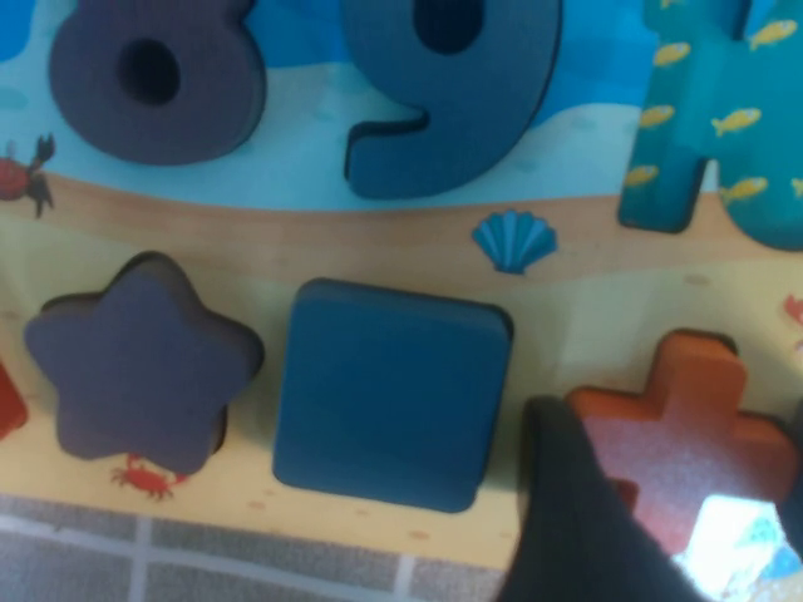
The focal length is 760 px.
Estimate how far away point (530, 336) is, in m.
0.118
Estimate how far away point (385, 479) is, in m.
0.119
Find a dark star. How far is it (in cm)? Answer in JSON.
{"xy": [139, 364], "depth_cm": 11.5}
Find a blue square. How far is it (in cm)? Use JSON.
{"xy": [390, 395], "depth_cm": 11.4}
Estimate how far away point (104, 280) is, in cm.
11.8
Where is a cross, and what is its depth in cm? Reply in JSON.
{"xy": [684, 414], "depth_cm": 11.5}
